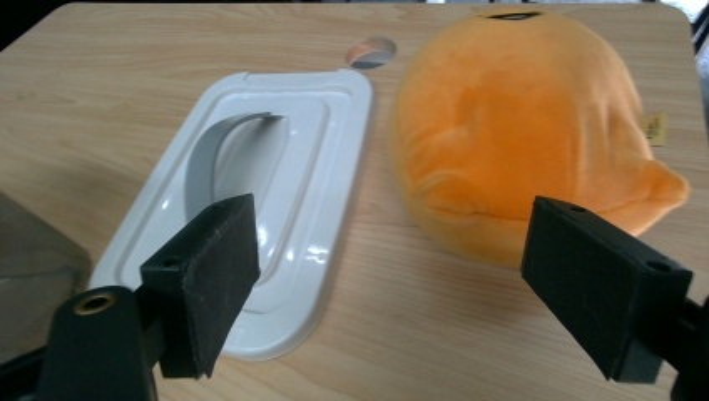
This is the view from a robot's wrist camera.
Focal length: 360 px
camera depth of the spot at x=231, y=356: 21 centimetres.
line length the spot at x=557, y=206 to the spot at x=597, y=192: 7 centimetres.
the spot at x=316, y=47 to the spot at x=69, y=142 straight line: 27 centimetres.
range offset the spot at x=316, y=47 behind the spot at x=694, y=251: 17 centimetres.
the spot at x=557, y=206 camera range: 9 centimetres.
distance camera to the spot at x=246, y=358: 21 centimetres.
